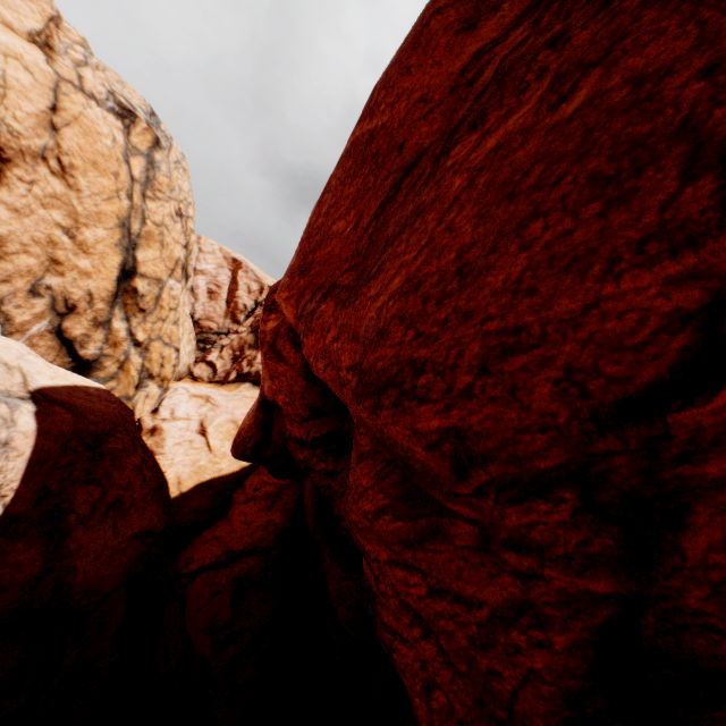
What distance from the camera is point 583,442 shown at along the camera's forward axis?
2395 mm

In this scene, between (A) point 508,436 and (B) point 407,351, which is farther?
(B) point 407,351

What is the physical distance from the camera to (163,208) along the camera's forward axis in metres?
20.5

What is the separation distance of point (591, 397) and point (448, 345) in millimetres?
1044

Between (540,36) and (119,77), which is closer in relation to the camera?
(540,36)

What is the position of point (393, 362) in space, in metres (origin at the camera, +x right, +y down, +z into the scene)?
(0.27, -0.01, 3.30)

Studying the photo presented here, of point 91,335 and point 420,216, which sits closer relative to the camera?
point 420,216

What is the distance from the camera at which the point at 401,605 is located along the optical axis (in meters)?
4.09

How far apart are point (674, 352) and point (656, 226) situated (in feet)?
2.52

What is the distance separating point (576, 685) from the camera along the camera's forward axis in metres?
2.70

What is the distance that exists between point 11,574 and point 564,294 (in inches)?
275

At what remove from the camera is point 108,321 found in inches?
717

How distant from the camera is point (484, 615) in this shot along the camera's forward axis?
10.5 feet

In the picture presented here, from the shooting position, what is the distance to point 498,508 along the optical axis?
9.21 ft

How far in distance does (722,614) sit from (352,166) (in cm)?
541

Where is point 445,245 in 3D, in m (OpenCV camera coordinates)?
(0.72, -1.02, 3.16)

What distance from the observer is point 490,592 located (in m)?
3.16

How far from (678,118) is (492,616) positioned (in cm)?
388

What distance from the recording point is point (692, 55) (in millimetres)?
2312

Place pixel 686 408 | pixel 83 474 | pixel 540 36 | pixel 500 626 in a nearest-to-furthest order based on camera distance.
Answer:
1. pixel 686 408
2. pixel 500 626
3. pixel 540 36
4. pixel 83 474

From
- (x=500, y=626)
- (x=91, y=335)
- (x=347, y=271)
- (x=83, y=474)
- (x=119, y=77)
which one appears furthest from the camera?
(x=119, y=77)

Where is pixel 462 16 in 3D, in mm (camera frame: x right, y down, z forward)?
(1080, -3770, 3949)

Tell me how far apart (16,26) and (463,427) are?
875 inches
